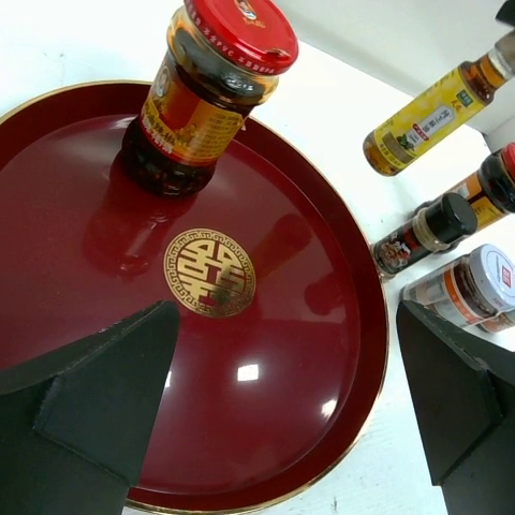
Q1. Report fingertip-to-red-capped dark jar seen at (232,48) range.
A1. 5.3 inches

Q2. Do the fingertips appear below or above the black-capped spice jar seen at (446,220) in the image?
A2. Below

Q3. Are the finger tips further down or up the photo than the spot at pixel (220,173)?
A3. Down

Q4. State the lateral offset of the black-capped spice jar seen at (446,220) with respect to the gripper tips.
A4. Right 4.9 inches

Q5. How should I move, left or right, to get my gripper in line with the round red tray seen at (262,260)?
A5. Left

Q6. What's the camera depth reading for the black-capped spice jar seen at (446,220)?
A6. 13.4 inches

